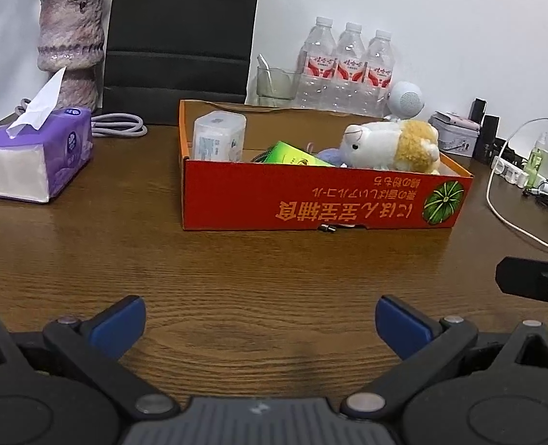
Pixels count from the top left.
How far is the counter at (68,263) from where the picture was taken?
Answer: 25.9cm.
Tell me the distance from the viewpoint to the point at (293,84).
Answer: 66.9cm.
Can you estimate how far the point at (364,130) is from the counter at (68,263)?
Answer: 33.7cm.
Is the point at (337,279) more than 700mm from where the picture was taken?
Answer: Nope.
